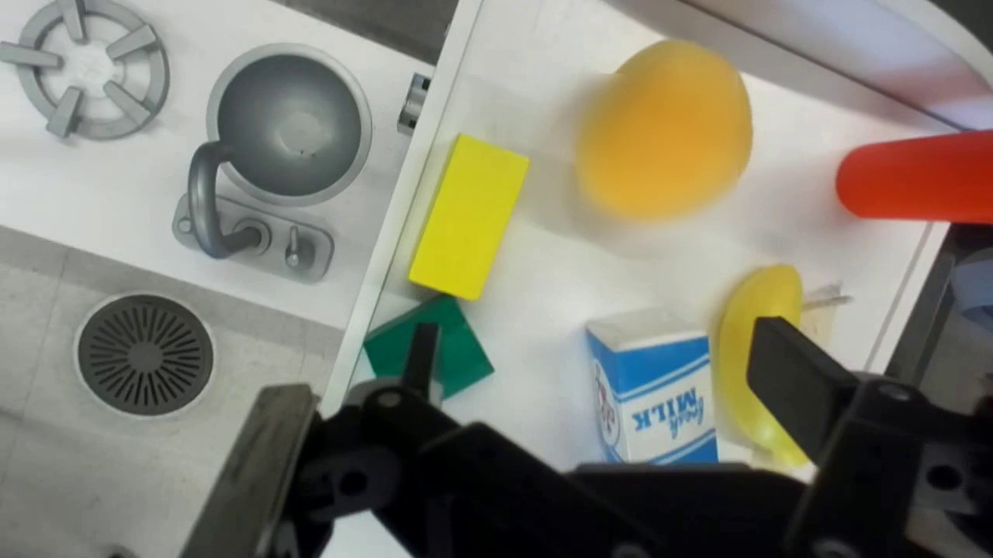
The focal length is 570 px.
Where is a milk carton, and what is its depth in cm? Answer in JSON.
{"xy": [655, 387], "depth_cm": 22.5}
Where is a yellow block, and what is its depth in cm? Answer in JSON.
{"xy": [469, 217], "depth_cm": 21.2}
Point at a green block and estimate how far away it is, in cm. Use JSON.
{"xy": [461, 353], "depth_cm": 22.3}
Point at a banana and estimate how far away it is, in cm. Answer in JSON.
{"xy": [735, 346], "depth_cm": 26.4}
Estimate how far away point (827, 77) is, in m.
0.250
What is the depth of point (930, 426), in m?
0.109
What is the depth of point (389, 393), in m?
0.117
